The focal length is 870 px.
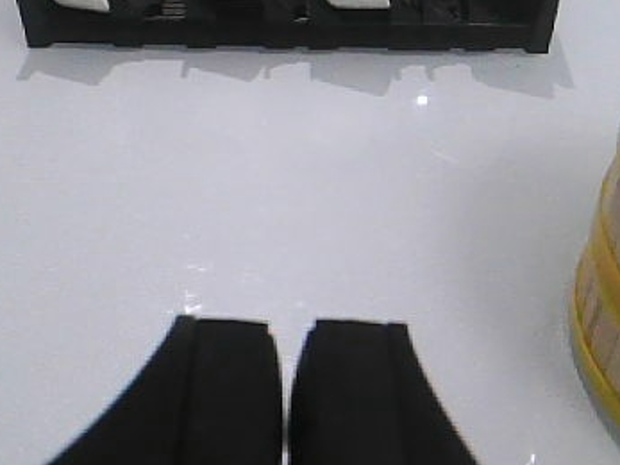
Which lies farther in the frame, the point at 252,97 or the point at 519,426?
the point at 252,97

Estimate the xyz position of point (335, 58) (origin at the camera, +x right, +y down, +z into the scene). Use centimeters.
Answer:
(1.9, -13.3, 66.4)

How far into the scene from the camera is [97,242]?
0.528 m

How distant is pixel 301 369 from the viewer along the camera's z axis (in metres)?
0.110

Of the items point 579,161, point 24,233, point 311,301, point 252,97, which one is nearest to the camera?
point 311,301

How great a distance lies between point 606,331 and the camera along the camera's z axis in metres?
0.431

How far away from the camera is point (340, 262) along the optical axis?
1.695 ft

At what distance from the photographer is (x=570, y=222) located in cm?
54.1

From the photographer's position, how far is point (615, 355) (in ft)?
1.397

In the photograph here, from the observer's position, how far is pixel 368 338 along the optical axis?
112 mm

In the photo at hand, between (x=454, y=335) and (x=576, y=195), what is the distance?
0.142 m

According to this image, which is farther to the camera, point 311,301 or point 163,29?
point 163,29

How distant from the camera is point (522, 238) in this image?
531 millimetres

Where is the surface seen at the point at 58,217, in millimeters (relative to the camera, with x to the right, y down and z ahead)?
(-157, -10, 543)

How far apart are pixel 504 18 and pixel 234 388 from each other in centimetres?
60.8

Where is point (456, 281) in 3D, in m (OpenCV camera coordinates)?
(0.084, 0.028, 0.507)

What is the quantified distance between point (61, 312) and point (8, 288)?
0.039 m

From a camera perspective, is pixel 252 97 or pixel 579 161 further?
pixel 252 97

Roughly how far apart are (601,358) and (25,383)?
0.291 m

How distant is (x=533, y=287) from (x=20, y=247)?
0.302 metres

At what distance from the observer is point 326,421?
0.094 meters

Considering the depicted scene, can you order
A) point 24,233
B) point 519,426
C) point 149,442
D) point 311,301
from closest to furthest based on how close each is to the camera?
point 149,442
point 519,426
point 311,301
point 24,233

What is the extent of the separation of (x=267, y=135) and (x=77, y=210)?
13.8 cm
